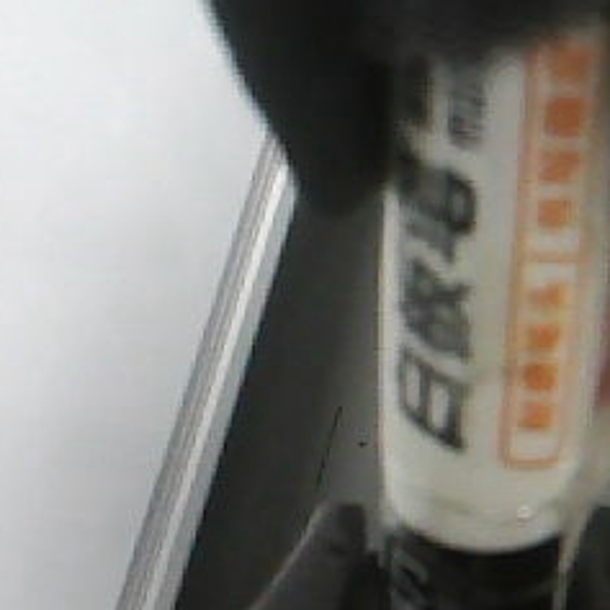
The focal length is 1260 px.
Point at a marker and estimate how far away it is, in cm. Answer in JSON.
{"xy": [508, 160], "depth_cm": 6.8}
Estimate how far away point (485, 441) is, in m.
0.079
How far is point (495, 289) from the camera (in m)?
0.072
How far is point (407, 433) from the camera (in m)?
0.083
